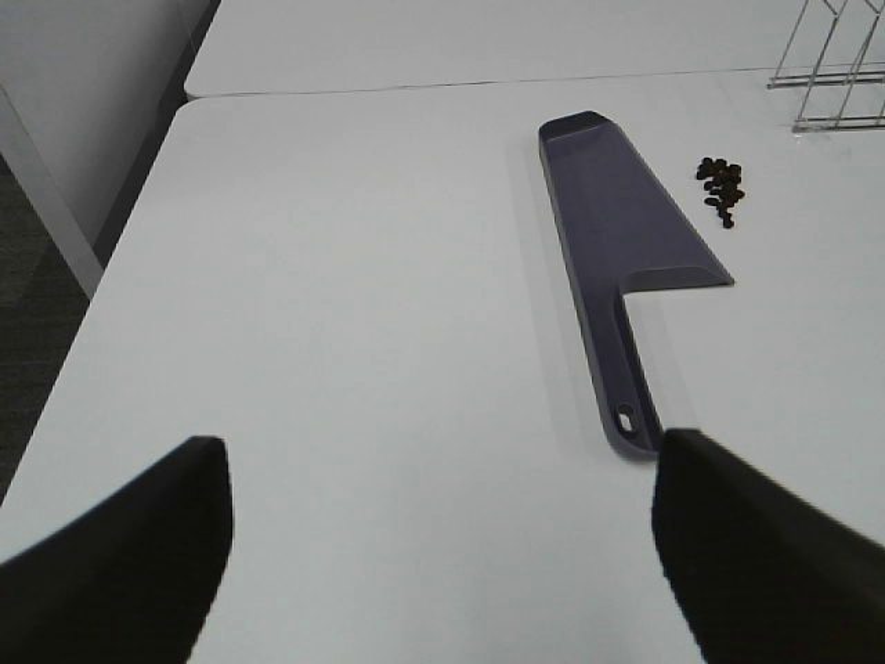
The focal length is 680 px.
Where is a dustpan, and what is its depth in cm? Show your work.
Location: (624, 248)
Opposite edges: (573, 296), (719, 262)
Size in pixels = √((719 − 573)² + (296 − 262)²) = 150 px
Real size ≈ 10.9 cm
Depth = focal length × real size ÷ size in pixels = 680 × 10.9 ÷ 150 = 49.4 cm
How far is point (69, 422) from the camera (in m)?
0.434
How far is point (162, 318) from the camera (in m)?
0.489
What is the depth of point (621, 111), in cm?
63.0
